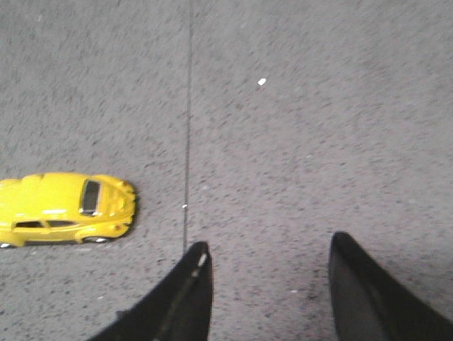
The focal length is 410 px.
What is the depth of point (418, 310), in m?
0.076
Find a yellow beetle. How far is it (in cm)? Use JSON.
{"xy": [45, 207], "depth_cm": 27.1}
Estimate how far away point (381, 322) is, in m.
0.072
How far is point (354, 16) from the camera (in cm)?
39.5
